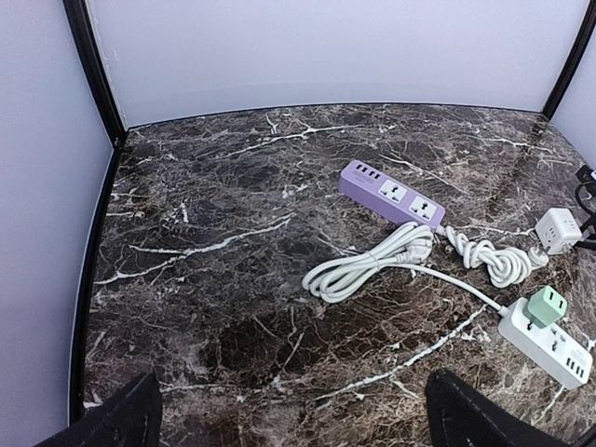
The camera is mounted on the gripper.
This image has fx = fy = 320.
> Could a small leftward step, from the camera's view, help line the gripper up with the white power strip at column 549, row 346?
No.
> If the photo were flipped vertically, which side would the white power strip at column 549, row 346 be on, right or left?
Right.
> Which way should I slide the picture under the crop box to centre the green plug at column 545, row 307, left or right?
Left.
